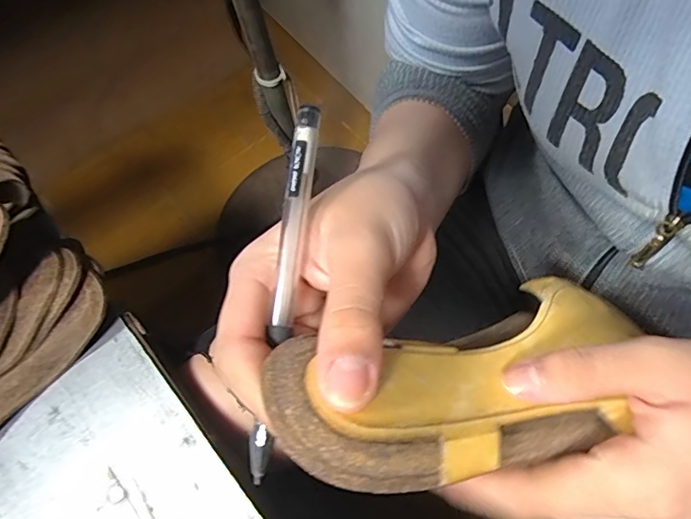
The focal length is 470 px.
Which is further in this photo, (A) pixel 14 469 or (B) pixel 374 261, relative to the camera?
(A) pixel 14 469

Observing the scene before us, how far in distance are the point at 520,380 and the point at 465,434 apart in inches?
1.34

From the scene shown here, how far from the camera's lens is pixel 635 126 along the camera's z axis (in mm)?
191

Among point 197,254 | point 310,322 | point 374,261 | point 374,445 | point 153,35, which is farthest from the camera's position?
point 153,35

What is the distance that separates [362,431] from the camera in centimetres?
14.1

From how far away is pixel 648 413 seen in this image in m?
0.166

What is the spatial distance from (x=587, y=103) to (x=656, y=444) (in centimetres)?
14.2

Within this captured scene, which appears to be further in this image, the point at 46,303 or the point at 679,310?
the point at 46,303

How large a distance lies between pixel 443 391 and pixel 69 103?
4.039 feet

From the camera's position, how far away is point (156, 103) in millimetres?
1365

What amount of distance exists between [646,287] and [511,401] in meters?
0.206

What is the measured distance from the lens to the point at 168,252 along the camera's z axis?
3.145 feet

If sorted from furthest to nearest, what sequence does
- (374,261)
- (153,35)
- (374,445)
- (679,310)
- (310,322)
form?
(153,35) > (679,310) > (310,322) > (374,261) > (374,445)

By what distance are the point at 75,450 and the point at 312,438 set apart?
302 mm

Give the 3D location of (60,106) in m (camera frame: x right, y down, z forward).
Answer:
(-0.636, -0.342, 1.108)

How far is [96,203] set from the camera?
1.052 metres

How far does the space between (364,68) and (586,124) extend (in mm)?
917

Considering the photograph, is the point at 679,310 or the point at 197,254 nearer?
the point at 679,310

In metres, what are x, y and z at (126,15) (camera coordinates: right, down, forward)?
(-0.476, -0.533, 1.072)

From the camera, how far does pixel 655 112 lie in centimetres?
17.9

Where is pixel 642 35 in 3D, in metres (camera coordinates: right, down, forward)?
(0.113, -0.085, 0.174)

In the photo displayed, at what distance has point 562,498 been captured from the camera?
158mm

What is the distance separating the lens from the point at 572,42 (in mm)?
197
